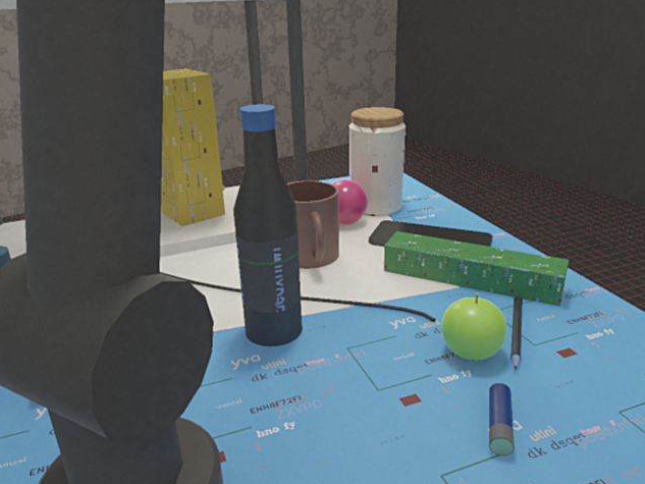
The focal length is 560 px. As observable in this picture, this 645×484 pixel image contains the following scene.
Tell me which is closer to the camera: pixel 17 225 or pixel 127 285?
pixel 127 285

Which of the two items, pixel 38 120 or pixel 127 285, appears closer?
pixel 38 120

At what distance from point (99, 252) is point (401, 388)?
30.9 centimetres

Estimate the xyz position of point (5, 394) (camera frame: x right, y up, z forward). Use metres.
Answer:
(-0.286, -0.138, 0.508)

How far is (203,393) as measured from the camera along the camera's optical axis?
1.646ft

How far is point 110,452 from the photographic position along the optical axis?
0.326 m

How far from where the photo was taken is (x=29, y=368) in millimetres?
293

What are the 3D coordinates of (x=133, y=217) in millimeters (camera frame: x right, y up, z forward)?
(-99, 13, 295)

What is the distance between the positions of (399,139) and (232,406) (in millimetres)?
484

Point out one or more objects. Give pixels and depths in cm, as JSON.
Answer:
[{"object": "battery", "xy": [500, 420], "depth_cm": 43.6}, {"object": "jar", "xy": [378, 157], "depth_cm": 81.9}, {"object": "ball", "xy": [351, 201], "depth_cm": 79.7}, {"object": "box", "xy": [477, 267], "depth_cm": 64.2}]

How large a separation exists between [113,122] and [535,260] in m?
0.506

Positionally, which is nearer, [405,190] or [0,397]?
[0,397]

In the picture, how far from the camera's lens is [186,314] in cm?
32.3

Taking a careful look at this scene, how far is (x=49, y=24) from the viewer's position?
0.852 feet

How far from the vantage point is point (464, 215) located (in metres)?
0.860

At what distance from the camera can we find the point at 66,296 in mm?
290

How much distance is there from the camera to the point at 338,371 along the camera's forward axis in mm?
525

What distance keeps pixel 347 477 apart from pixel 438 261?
0.313 meters
